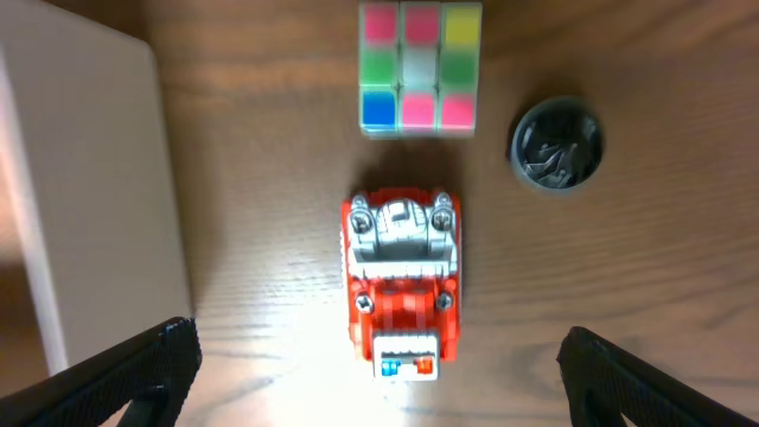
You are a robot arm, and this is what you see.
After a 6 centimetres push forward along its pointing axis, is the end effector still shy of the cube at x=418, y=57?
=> yes
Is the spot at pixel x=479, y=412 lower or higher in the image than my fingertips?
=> lower
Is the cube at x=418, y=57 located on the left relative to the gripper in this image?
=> no
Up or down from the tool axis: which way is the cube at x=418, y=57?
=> up
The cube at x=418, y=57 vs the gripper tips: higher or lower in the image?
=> higher
